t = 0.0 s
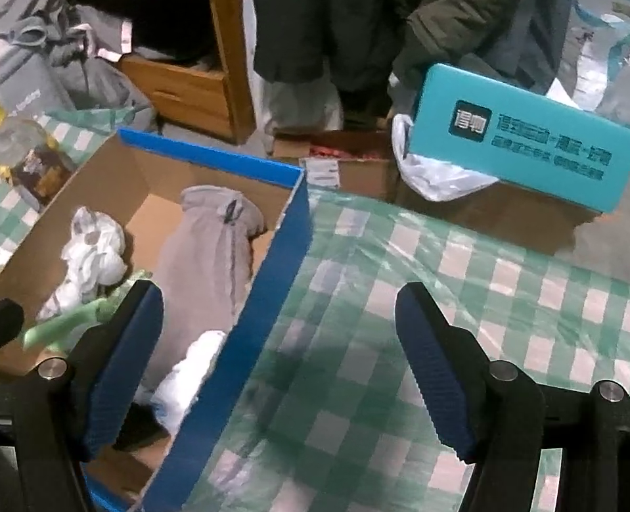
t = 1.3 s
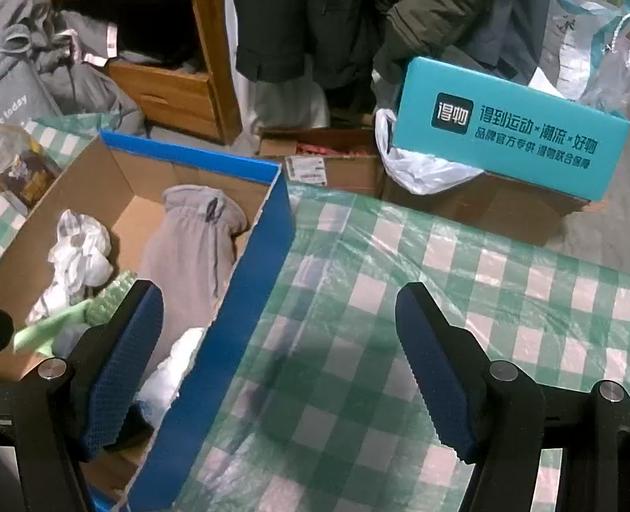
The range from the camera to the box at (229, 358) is 325 millimeters.
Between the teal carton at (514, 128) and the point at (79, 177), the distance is 542 millimeters.
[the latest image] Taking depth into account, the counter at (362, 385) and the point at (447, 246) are 168 millimeters apart.
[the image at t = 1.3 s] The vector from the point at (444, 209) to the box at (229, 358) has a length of 464 millimeters.
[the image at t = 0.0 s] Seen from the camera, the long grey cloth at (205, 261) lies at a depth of 369 millimeters.
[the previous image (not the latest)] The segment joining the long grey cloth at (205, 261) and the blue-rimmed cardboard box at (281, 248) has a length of 86 millimeters.
